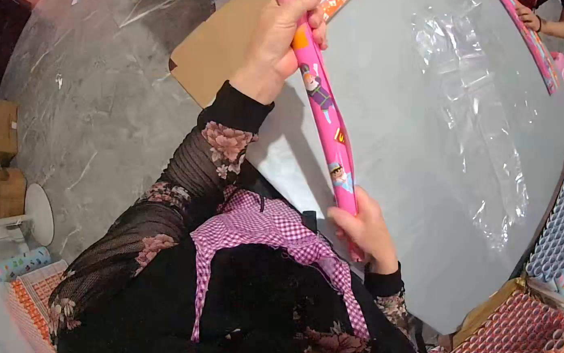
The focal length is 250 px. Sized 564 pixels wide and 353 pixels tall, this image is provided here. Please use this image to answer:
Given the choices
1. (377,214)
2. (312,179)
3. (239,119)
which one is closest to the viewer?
(239,119)

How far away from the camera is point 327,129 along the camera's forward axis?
29.6 cm

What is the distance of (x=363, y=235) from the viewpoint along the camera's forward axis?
35.3cm

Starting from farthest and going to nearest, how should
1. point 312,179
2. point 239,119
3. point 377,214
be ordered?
1. point 312,179
2. point 377,214
3. point 239,119

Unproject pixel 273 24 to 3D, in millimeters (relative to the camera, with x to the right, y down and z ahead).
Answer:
(-10, -153, 219)

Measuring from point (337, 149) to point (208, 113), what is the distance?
0.546 feet

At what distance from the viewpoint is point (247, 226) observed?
28.1cm

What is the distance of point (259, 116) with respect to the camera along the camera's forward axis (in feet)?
0.971

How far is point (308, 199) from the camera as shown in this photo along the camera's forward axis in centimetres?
44.4

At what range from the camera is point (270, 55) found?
241 mm

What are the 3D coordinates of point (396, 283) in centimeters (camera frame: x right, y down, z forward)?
(19.6, 19.1, 37.7)

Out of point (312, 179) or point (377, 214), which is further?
point (312, 179)

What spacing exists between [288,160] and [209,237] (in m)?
0.234

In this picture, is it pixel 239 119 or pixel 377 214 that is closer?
pixel 239 119

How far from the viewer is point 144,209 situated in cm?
23.2

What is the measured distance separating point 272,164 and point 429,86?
1.157ft

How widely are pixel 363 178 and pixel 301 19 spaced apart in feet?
1.035

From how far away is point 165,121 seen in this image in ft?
3.062

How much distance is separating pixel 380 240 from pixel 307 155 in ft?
0.633

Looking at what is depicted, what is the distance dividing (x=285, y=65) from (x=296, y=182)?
0.228 meters

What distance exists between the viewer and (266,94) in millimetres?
276

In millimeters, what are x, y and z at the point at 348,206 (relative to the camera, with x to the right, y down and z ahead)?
(96, 45, 351)
